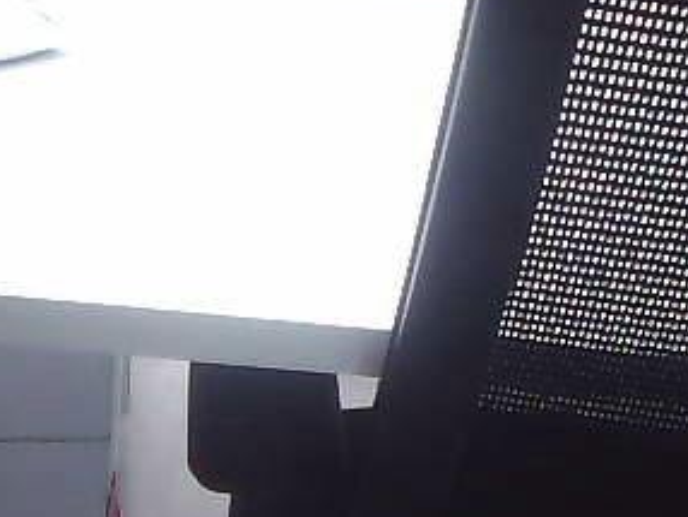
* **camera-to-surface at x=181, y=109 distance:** 66.7 cm
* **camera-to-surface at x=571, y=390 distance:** 43.3 cm
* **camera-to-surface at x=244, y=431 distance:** 55.3 cm
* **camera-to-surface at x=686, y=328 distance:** 40.8 cm
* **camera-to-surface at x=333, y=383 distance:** 53.3 cm
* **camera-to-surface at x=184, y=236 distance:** 52.5 cm
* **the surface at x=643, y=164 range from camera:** 36.1 cm
